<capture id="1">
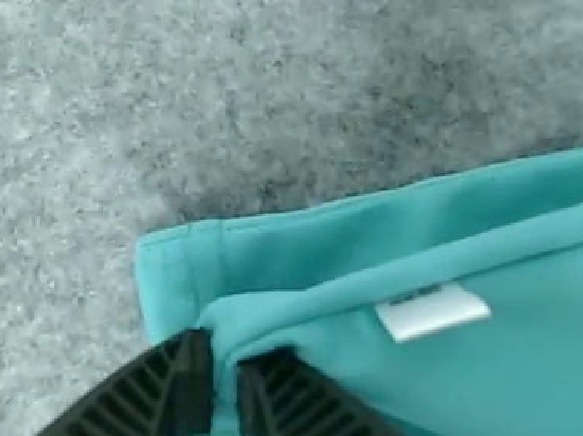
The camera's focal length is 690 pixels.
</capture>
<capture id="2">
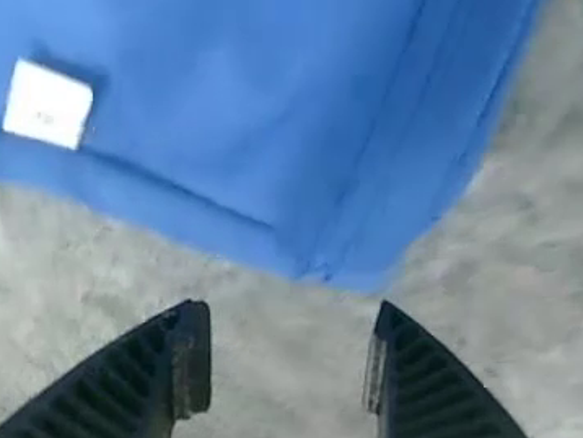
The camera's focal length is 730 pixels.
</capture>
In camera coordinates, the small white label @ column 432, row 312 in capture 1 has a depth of five inches.
